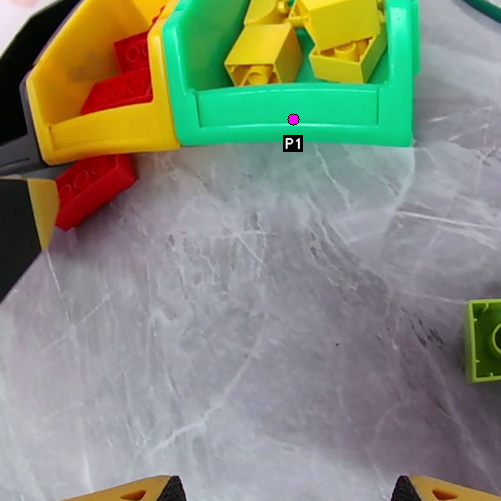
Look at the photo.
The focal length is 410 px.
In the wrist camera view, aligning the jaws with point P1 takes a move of 0.2 cm to the right and 7.6 cm up.
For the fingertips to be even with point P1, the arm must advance 13.8 cm.
